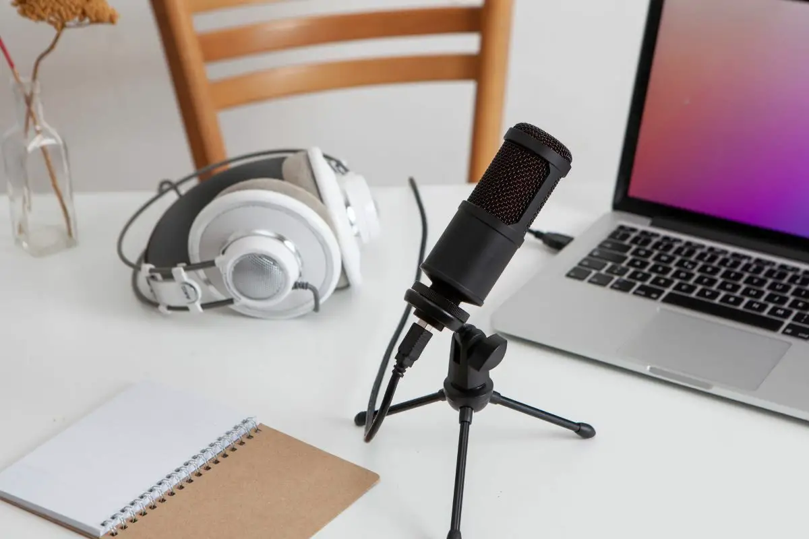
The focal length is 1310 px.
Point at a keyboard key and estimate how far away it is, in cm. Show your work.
Location: (721, 311)
Edge pixels: (663, 297), (780, 327)
Size in pixels = sqrt((780 - 663)^2 + (327 - 297)^2) = 121 px
Physical size: about 9.7 cm
Distance = focal length * physical size / size in pixels = 1310 * 9.7 / 121 = 105.0 cm
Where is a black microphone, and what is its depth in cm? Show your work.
Location: (489, 227)
Edge pixels: (422, 329), (550, 135)
Size in pixels = sqrt((550 - 422)^2 + (329 - 135)^2) = 232 px
Physical size: about 14.8 cm
Distance = focal length * physical size / size in pixels = 1310 * 14.8 / 232 = 83.6 cm
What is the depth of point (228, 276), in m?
1.03
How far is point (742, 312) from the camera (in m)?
1.05
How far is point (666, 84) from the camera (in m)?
1.15
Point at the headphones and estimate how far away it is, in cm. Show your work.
Location: (256, 235)
Edge pixels: (130, 267), (375, 206)
Size in pixels = sqrt((375 - 130)^2 + (267 - 206)^2) = 252 px
Physical size: about 20.3 cm
Distance = focal length * physical size / size in pixels = 1310 * 20.3 / 252 = 105.5 cm
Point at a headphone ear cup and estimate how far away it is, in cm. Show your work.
Location: (251, 238)
Edge pixels: (197, 217), (339, 271)
Size in pixels = sqrt((339 - 197)^2 + (271 - 217)^2) = 152 px
Physical size: about 12.0 cm
Distance = focal length * physical size / size in pixels = 1310 * 12.0 / 152 = 103.4 cm
